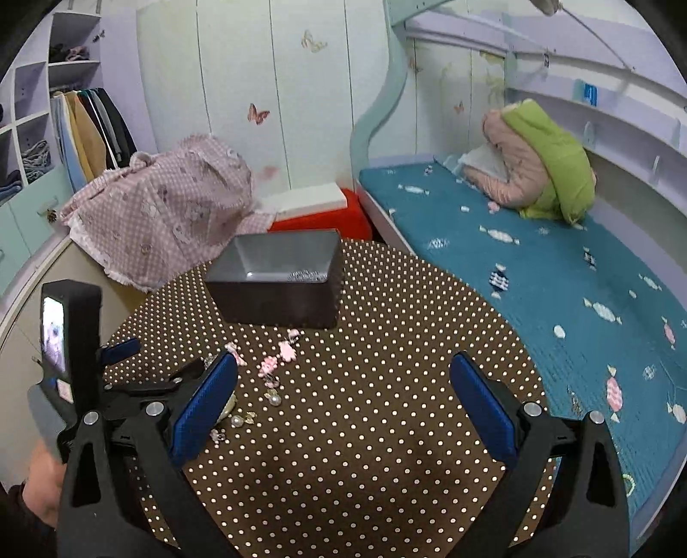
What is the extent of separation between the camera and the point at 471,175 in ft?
4.013

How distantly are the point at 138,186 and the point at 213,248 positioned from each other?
1.565ft

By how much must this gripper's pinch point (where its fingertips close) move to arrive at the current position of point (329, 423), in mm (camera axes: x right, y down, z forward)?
(-13, 87, 74)

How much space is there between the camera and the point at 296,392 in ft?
0.752

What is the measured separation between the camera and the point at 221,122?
1.153 m

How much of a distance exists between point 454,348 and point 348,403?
0.120m

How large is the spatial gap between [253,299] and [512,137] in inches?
50.62

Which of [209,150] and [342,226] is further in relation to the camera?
[342,226]

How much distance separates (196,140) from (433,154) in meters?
1.402

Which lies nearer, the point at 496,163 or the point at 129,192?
the point at 129,192

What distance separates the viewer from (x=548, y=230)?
89.8 cm

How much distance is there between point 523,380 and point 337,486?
19.6cm

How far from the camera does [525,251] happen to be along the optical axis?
80.2cm

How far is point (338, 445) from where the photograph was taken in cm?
18.7

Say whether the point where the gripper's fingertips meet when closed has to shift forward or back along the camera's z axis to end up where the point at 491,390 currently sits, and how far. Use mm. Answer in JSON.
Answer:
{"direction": "back", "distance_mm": 53}

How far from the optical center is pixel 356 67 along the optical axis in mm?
1107

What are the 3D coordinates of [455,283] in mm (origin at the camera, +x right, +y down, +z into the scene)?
(145, 5, 321)

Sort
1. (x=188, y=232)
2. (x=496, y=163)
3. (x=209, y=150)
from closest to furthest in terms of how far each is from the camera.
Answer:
(x=188, y=232)
(x=209, y=150)
(x=496, y=163)

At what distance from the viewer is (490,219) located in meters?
0.991

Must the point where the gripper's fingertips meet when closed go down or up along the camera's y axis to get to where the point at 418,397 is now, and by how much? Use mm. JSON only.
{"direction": "down", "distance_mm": 69}

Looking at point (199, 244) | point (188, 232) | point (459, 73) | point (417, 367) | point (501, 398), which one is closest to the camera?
point (501, 398)

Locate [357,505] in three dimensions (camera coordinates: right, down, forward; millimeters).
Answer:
(11, 170, 145)

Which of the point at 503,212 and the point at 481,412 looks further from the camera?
the point at 503,212

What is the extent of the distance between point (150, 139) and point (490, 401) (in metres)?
1.685

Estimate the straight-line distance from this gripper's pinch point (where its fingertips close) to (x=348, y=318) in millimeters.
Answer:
166

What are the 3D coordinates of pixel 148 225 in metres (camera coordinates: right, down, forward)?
(-0.639, -0.175, 0.684)

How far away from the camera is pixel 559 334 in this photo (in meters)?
0.522
